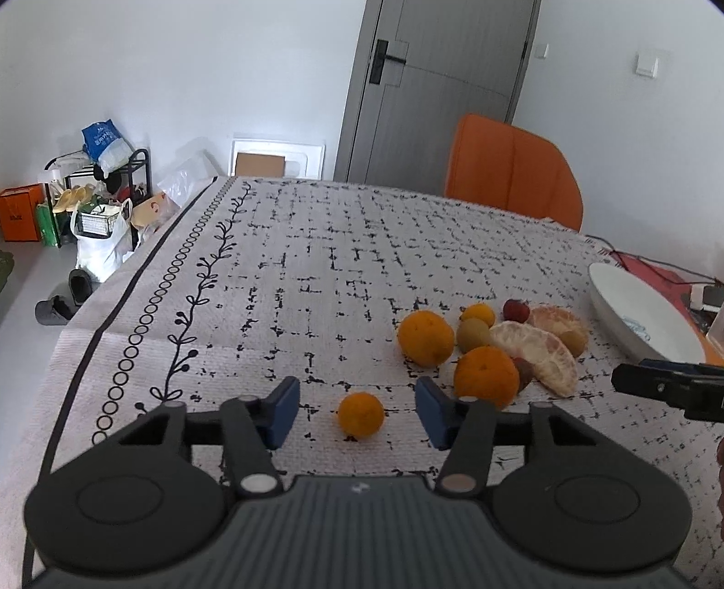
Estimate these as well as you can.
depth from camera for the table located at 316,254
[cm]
32.1
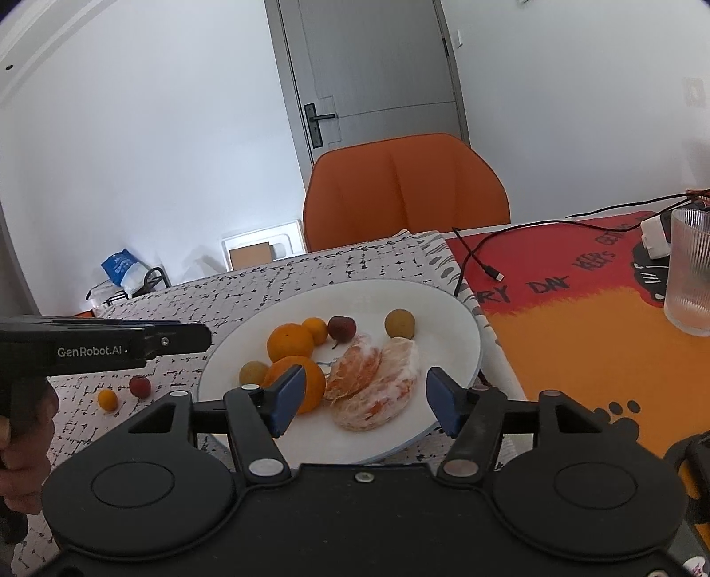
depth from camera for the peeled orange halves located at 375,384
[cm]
21.5
